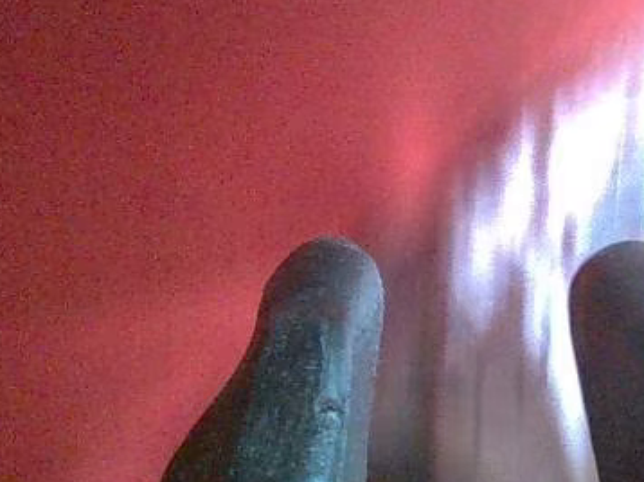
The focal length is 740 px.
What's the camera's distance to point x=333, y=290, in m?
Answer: 0.086 m
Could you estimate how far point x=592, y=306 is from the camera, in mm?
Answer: 92 mm
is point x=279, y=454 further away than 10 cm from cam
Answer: no
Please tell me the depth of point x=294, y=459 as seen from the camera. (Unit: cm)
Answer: 6.2 cm
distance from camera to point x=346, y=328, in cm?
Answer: 7.9 cm
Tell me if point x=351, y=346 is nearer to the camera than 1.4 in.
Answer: no
